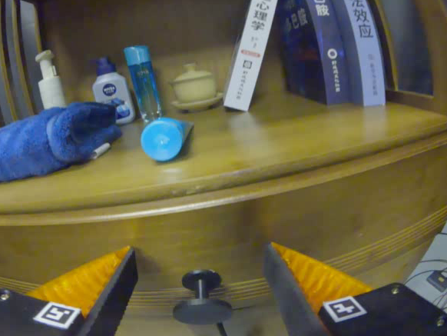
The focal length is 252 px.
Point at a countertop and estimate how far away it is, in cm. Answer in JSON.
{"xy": [287, 147], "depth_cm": 17.6}
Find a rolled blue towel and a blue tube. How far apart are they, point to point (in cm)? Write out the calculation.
Rolled blue towel: at (40, 142), depth ≈ 19.5 cm
Blue tube: at (167, 138), depth ≈ 17.9 cm
Gap across the image ≈ 12.2 cm
Depth gap = 19.5 - 17.9 = 1.6 cm
Distance = √(gap across the image² + depth gap²) = √(12.2² + 1.6²) = 12.3 cm
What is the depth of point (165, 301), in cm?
15.3
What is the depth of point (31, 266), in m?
0.157
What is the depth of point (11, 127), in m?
0.216
